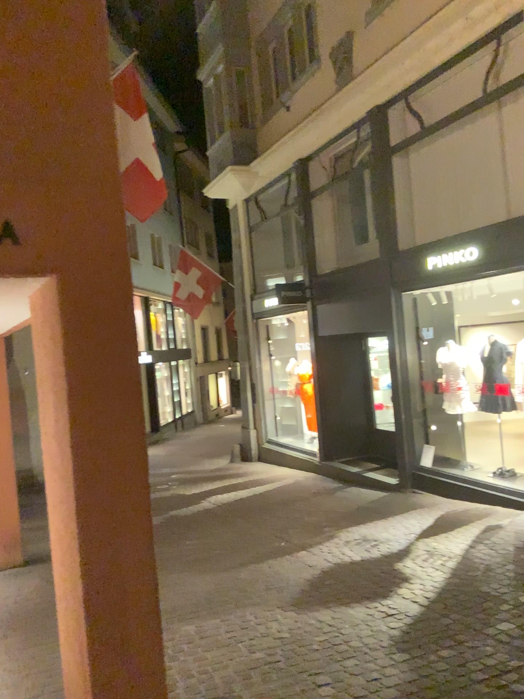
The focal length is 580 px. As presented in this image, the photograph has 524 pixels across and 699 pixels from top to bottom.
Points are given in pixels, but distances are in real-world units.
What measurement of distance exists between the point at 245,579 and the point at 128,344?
11.1ft

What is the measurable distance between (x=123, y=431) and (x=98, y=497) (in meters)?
0.26

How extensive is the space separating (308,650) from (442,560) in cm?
183

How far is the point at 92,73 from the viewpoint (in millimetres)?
2291

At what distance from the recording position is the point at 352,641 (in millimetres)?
3635

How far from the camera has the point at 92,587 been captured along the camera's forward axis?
86.8 inches

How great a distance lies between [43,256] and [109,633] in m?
1.46

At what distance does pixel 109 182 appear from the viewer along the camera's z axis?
91.0 inches

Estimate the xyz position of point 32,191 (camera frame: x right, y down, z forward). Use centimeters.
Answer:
(-85, -56, 217)

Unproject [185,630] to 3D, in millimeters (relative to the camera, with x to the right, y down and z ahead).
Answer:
(-527, 2024, 4074)

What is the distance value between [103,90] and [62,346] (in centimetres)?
103

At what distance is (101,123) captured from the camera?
230 cm

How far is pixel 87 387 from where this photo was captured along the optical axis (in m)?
2.25

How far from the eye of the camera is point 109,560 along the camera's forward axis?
2229 mm

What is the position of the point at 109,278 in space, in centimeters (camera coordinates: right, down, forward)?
(-59, -25, 228)

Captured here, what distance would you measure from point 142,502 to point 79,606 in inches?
17.9

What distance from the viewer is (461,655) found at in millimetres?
3354

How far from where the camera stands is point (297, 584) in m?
4.73
